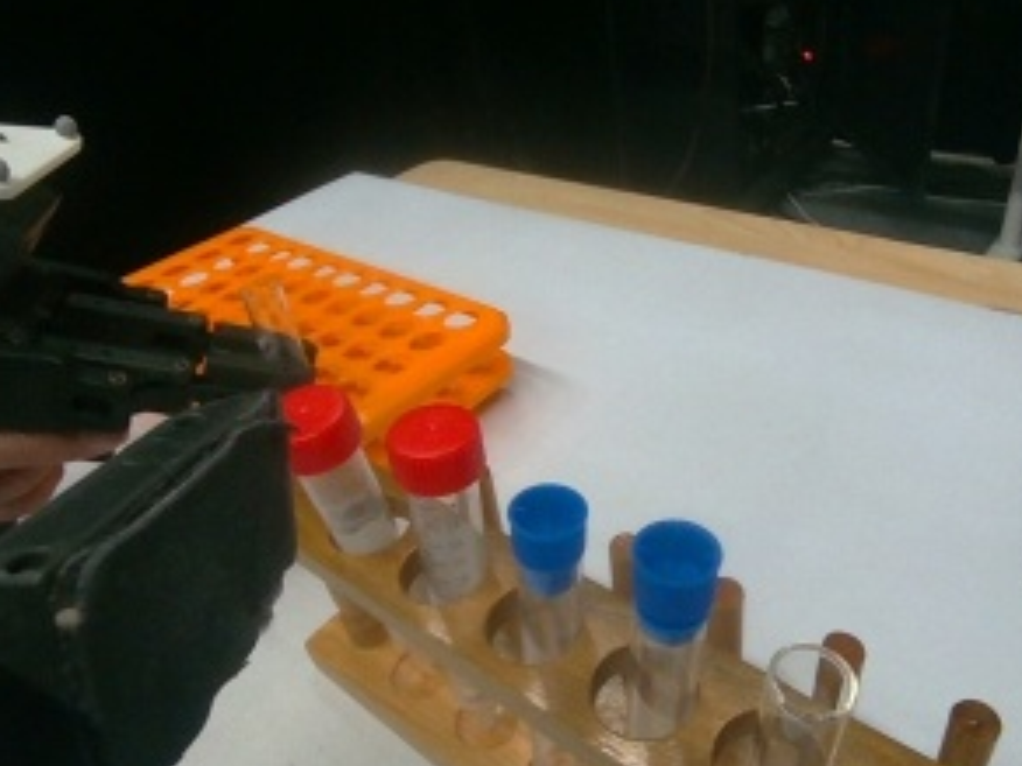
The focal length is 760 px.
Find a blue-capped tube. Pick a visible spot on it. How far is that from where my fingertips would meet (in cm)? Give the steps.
Where the fingertips would meet: at (643, 421), depth ≈ 11.2 cm
Blue-capped tube: at (673, 550), depth ≈ 14.1 cm
Forward = object depth − fingertip depth = 14.1 − 11.2 = 2.9 cm
Right of the fingertips ≈ 0.8 cm
Down from the fingertips ≈ 2.6 cm
Straight-line distance = √(forward² + right² + down²) = √(2.9² + 0.8² + 2.6²) = 4.0 cm
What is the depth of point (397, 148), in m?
1.60
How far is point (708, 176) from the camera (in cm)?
170.0
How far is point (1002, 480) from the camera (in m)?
0.31
